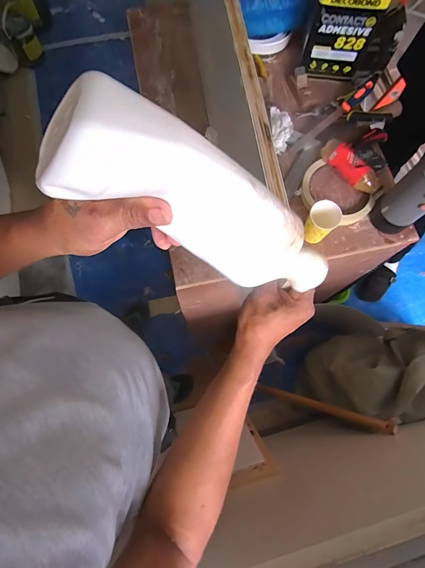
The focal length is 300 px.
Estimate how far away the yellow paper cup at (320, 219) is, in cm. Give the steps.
Edges: (304, 239), (340, 208)
Actual size ≈ 10.8 cm
Size in pixels = √((340 − 304)² + (239 − 208)²) = 48 px
Depth = focal length × actual size ÷ size in pixels = 300 × 10.8 ÷ 48 = 67.5 cm
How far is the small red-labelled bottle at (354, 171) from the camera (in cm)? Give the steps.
Edges: (327, 143), (379, 190)
Actual size ≈ 17.3 cm
Size in pixels = √((379 − 327)² + (190 − 143)²) = 70 px
Depth = focal length × actual size ÷ size in pixels = 300 × 17.3 ÷ 70 = 74.1 cm
